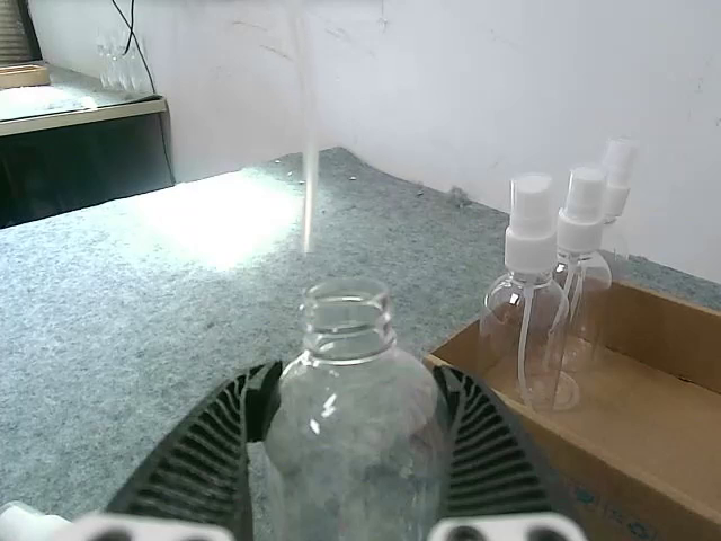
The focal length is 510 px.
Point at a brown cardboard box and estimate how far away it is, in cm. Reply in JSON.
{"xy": [637, 450], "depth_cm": 27.3}
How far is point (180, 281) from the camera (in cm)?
43.8
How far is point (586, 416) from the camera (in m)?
0.29
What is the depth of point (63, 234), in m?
0.52
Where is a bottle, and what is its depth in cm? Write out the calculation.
Pixel: (524, 310)
Edge pixels: (491, 285), (563, 294)
Span in pixels = √((563 − 491)² + (294 − 285)²) = 73 px
Actual span ≈ 3.3 cm
Distance = focal length × actual span ÷ span in pixels = 510 × 3.3 ÷ 73 = 23.1 cm
